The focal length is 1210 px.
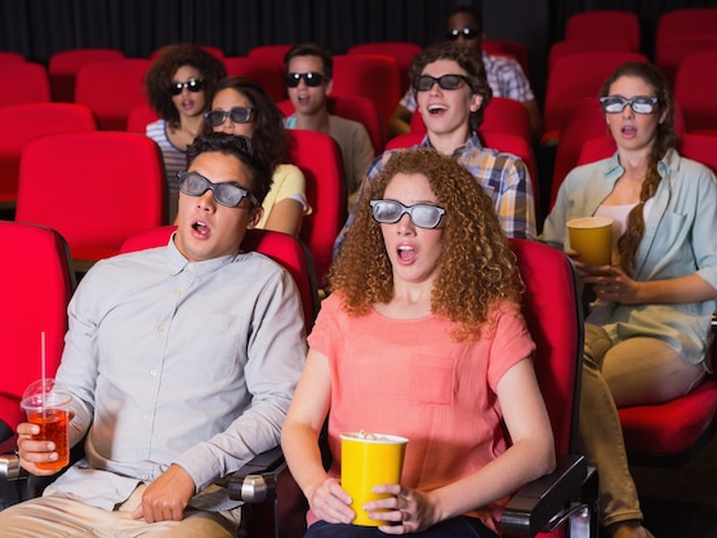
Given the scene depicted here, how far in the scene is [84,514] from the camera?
85.9 inches

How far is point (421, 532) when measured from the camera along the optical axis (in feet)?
6.34

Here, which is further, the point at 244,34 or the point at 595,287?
the point at 244,34

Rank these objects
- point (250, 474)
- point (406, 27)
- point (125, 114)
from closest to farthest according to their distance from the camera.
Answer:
point (250, 474) → point (125, 114) → point (406, 27)

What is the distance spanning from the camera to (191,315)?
234cm

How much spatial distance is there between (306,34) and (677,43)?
258 cm

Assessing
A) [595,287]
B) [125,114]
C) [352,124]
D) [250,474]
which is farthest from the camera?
[125,114]

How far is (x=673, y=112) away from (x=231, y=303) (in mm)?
1417

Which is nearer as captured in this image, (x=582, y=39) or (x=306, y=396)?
(x=306, y=396)

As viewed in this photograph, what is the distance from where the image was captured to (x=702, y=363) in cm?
285

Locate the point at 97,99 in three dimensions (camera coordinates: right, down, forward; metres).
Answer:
(-1.33, -0.86, 6.13)

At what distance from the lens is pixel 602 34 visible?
24.1 feet

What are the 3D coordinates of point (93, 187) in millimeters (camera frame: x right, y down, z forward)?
(-789, -242, 3582)

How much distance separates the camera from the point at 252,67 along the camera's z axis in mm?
6257

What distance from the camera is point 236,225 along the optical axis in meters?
2.40

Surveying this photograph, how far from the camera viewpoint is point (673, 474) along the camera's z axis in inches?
134

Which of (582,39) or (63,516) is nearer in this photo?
(63,516)

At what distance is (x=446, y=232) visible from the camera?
7.07 ft

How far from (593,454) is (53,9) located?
6421mm

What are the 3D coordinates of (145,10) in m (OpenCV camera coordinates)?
(-1.43, -1.72, 8.05)

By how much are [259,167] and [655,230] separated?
1.06m

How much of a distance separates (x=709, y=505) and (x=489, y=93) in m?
1.28

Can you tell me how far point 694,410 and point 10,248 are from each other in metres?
1.52
